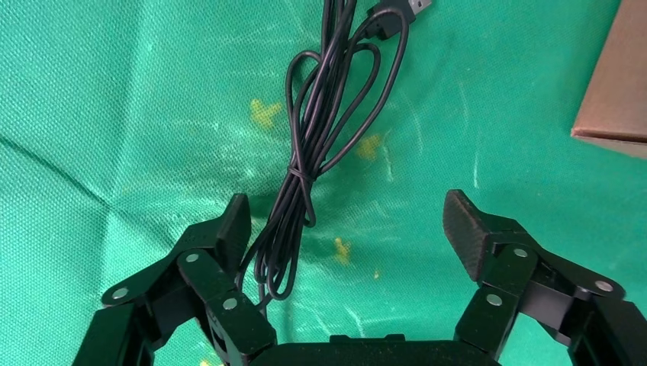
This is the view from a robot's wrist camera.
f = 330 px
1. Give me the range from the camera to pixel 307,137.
about 5.9 in
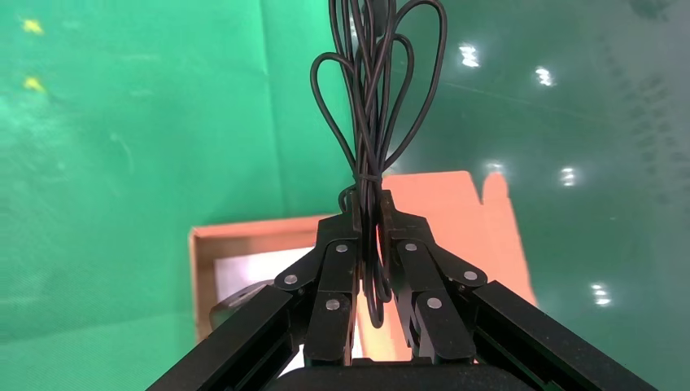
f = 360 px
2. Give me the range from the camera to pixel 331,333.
about 3.2 in
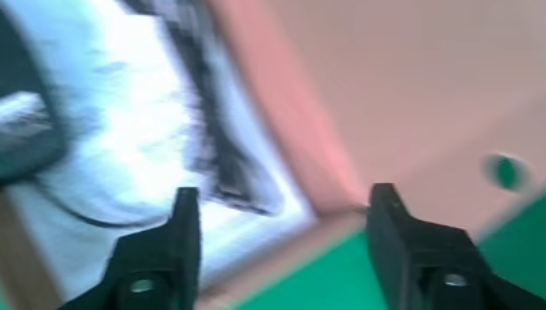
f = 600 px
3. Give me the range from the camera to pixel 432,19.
about 15.0 in
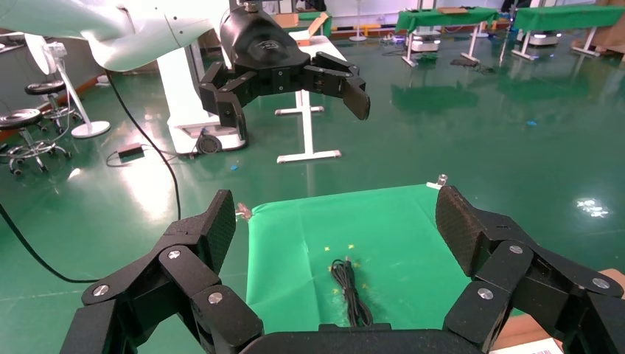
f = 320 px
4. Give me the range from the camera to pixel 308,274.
about 28.6 in
